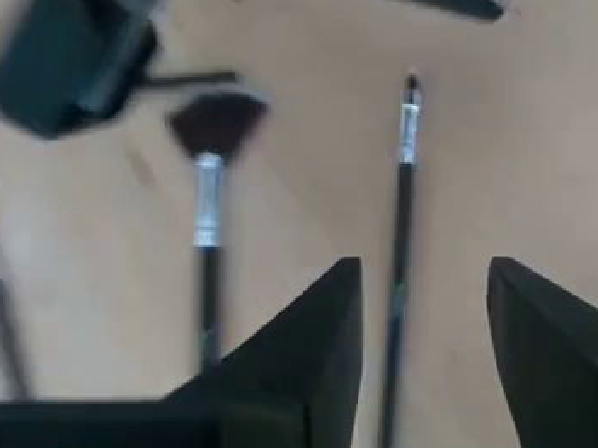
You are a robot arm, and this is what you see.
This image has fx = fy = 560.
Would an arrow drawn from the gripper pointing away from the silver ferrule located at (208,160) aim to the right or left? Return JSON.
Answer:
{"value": "right"}
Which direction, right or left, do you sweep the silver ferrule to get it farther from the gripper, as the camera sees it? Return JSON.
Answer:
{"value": "left"}
